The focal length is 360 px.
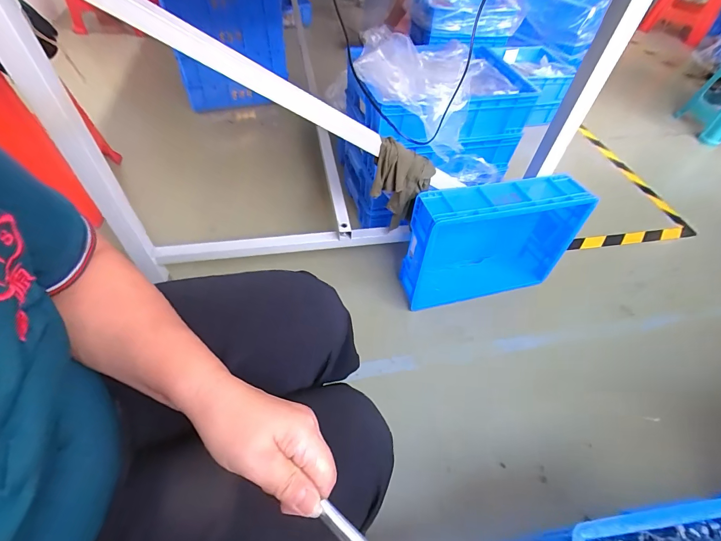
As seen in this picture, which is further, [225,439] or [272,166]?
[272,166]

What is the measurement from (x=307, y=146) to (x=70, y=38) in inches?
65.16

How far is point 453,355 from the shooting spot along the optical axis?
2.923 feet

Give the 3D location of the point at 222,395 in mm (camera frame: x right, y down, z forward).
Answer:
(-102, 92, 265)

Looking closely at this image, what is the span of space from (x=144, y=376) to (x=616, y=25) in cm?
83.4

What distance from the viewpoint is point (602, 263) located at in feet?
3.58

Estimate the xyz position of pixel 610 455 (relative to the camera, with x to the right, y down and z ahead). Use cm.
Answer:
(52.1, 38.5, 74.7)

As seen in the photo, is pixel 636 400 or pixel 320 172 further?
pixel 320 172

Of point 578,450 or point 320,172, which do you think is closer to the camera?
point 578,450

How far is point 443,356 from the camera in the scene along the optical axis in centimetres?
89.5

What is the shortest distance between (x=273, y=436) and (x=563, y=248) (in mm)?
874

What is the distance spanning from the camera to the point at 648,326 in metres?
0.93

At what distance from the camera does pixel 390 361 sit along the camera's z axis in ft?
2.78

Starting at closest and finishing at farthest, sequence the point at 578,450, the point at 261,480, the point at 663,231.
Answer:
the point at 261,480, the point at 578,450, the point at 663,231

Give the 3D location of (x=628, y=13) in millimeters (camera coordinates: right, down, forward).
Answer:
(437, -418, 584)

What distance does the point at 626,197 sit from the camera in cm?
125.5

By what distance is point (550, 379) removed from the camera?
840 millimetres

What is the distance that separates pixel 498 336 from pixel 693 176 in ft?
5.09

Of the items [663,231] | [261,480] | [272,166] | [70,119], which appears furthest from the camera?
[272,166]

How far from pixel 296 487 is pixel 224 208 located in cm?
174.9

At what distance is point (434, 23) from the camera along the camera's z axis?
147.4 centimetres

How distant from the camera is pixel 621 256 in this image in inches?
43.83

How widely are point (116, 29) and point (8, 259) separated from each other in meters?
2.42
